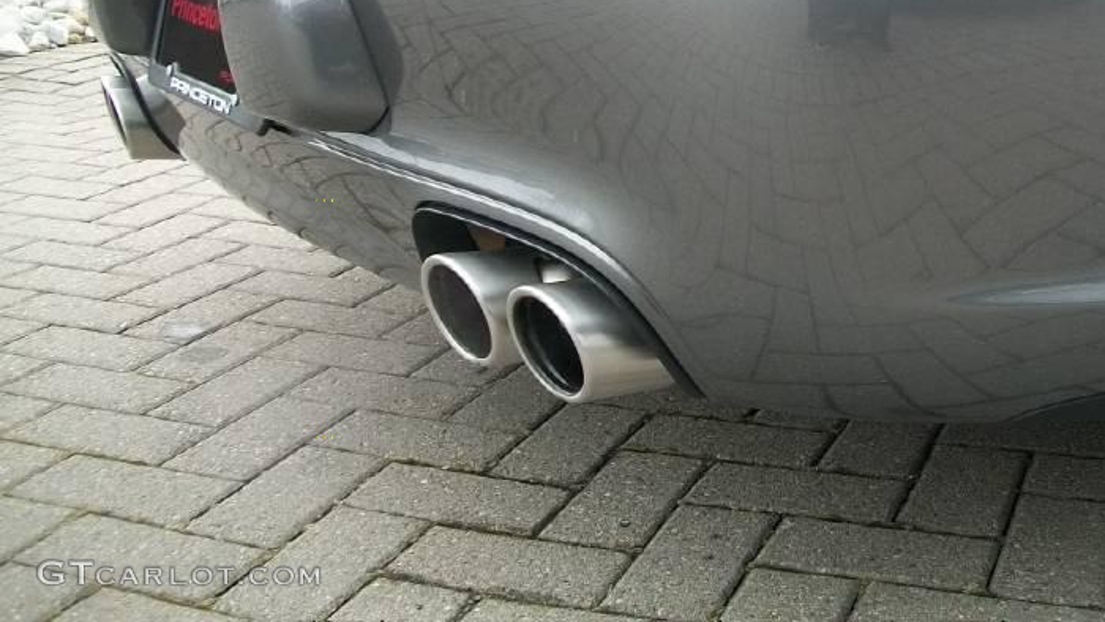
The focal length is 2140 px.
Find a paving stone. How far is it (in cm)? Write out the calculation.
Position in the image: (512, 565)
Opposite edges: (395, 559), (616, 577)
Size in the image = √((616 - 395)² + (577 - 559)²) = 222 px
True size ≈ 17.9 cm
Distance from the camera = focal length · true size / size in the image = 2140 · 17.9 / 222 = 172.5 cm
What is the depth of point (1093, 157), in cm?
142.5
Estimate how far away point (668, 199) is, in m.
1.476
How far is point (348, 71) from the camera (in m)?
1.593
